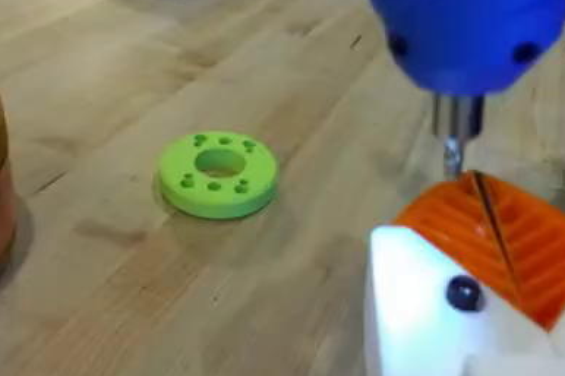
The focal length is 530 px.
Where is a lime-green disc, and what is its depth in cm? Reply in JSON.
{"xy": [218, 168], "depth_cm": 42.4}
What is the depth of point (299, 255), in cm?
37.2
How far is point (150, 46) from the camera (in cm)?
57.2
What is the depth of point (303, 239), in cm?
38.5
